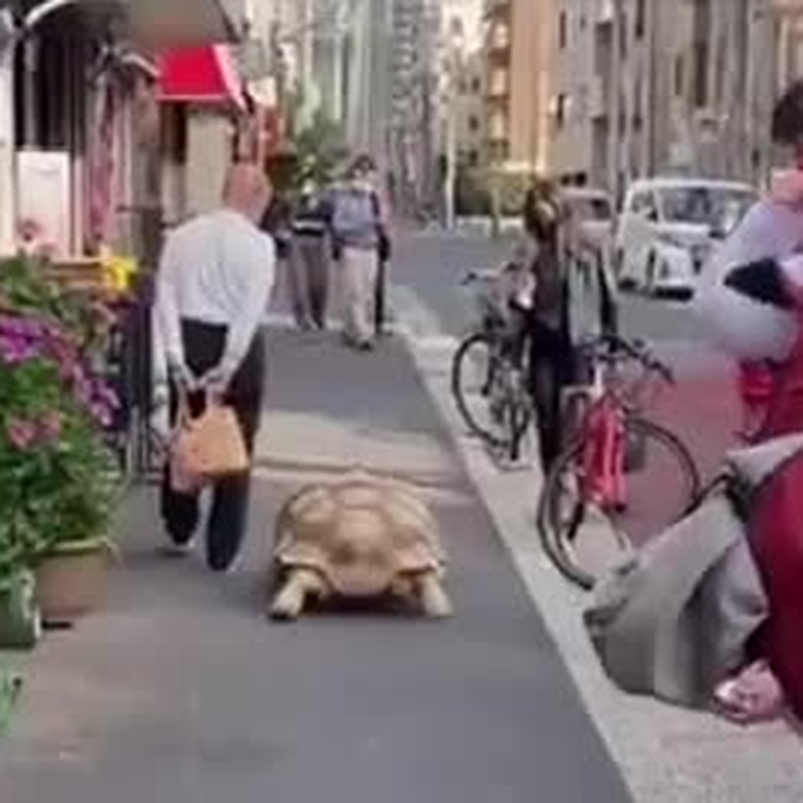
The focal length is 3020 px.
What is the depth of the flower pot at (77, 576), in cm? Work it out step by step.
Opposite edges: (70, 541), (70, 625)
Actual size: about 31.4 cm
Size in the image = 625 - 541 = 84 px
Depth = focal length * actual size / size in the image = 3020 * 31.4 / 84 = 1128.9 cm
